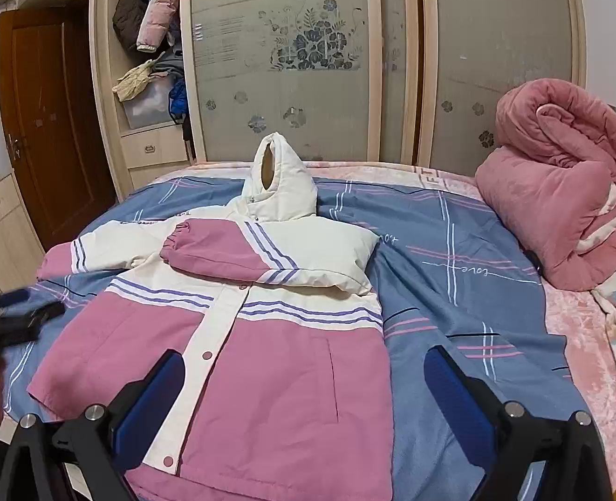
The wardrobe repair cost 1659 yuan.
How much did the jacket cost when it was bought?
Can't tell from the photo.

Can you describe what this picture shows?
A pink and white hooded jacket is spread out on a bed in a bedroom, with a bundled pink quilt to the right, a wardrobe behind, and dark gripper parts in the foreground.

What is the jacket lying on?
It is lying on a bed covered with a blue patterned sheet.

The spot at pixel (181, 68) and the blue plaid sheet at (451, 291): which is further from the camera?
the spot at pixel (181, 68)

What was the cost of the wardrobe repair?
1659 yuan

